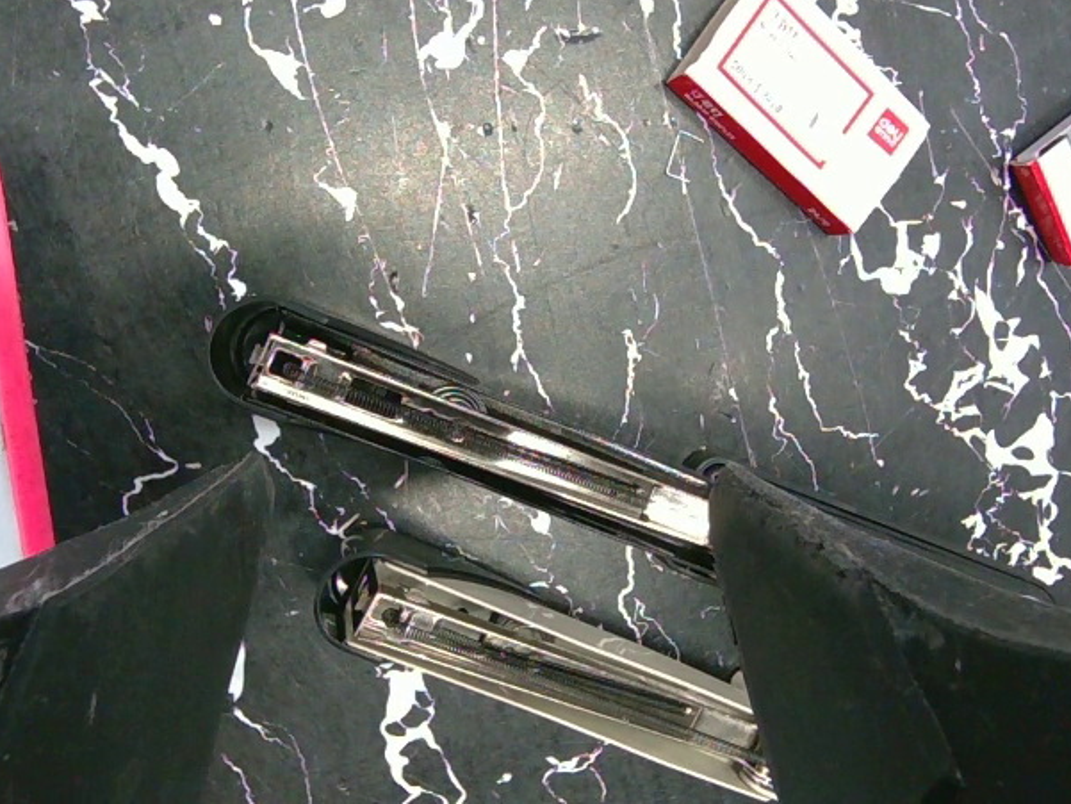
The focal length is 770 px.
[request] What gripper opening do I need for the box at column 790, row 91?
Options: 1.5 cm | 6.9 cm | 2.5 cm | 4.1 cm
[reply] 4.1 cm
